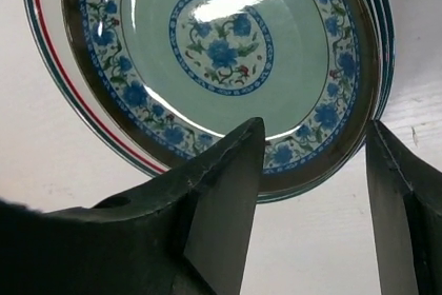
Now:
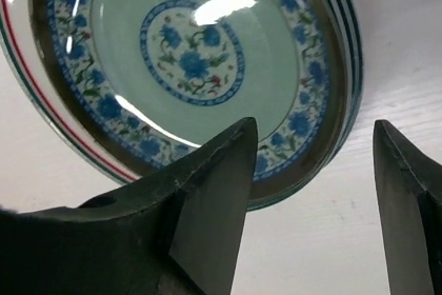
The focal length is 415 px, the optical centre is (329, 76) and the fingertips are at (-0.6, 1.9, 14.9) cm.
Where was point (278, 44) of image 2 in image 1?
[309, 35]
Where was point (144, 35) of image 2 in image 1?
[174, 23]
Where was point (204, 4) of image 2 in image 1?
out of view
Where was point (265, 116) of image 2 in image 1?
[292, 107]
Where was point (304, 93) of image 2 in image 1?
[332, 84]
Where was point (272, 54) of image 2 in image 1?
[302, 45]
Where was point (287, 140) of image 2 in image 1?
[313, 132]
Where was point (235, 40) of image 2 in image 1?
[265, 30]
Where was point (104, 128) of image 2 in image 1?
[129, 115]
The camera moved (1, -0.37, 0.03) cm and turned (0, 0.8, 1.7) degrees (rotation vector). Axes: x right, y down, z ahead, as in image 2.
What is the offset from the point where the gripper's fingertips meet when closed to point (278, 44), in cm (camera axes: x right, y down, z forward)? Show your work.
Match in image 1: (309, 35)
Lens distortion: small
Corrected for the turn = (309, 35) rotated by (0, -0.8, -1.7) degrees = (302, 36)
Disparity in x = 302 - 278 = 24 px
Pixels from centre = 302 - 329 = -27 px
Depth = (focal length * move right - pixels from centre * move ahead) / disparity = (415 * 1 - (-27) * 0.03) / 24 = (415 - (-0.81)) / 24 = 415.81 / 24 = 17.3 cm
Right of the camera = (x - centre x) * depth / focal length = (278 - 329) * 17.3 / 415 = -2.1 cm
Down from the camera = (y - centre y) * depth / focal length = (44 - 76) * 17.3 / 415 = -1.3 cm
Offset = (right, down, depth) - fingertips = (-2.1, -1.3, 17.3) - (-0.6, 1.9, 14.9) = (-1.5, -3.2, 2.4) cm
If I closed now, would that point be between the fingertips? no
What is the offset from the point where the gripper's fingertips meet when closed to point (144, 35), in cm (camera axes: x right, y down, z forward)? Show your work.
Match in image 1: (174, 23)
Lens distortion: small
Corrected for the turn = (174, 23) rotated by (0, -0.8, -1.7) degrees = (166, 27)
Disparity in x = 166 - 144 = 22 px
Pixels from centre = 166 - 329 = -163 px
Depth = (focal length * move right - pixels from centre * move ahead) / disparity = (415 * 1 - (-163) * 0.03) / 22 = (415 - (-4.89)) / 22 = 419.89 / 22 = 19.1 cm
Right of the camera = (x - centre x) * depth / focal length = (144 - 329) * 19.1 / 415 = -8.5 cm
Down from the camera = (y - centre y) * depth / focal length = (35 - 76) * 19.1 / 415 = -1.9 cm
Offset = (right, down, depth) - fingertips = (-8.5, -1.9, 19.1) - (-0.6, 1.9, 14.9) = (-7.9, -3.8, 4.2) cm
If I closed now, would that point be between the fingertips? no
